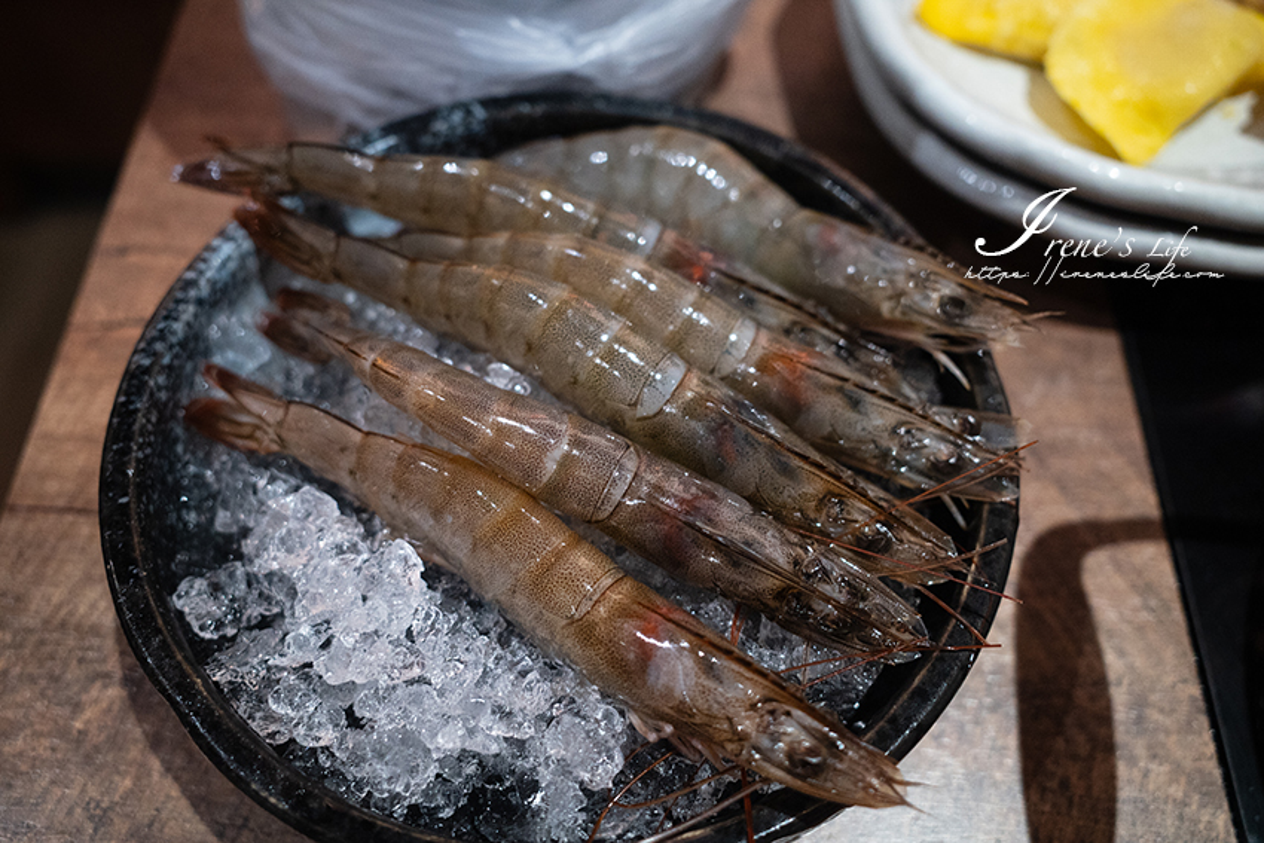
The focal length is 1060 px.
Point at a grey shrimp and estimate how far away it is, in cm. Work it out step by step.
Pixel: (613, 381)
Edge pixels: (244, 208), (952, 553)
Span in pixels = √((952 − 244)² + (553 − 208)²) = 788 px
Physical span ≈ 14.0 cm
Distance = focal length × physical span / span in pixels = 1060 × 14.0 / 788 = 18.8 cm
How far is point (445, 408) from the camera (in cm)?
18.5
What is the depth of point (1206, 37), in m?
0.232
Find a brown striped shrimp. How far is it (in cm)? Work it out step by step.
Pixel: (503, 208)
Edge pixels: (182, 167), (943, 357)
Span in pixels = √((943 − 182)² + (357 − 167)²) = 784 px
Physical span ≈ 16.1 cm
Distance = focal length × physical span / span in pixels = 1060 × 16.1 / 784 = 21.8 cm
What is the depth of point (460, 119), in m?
0.228
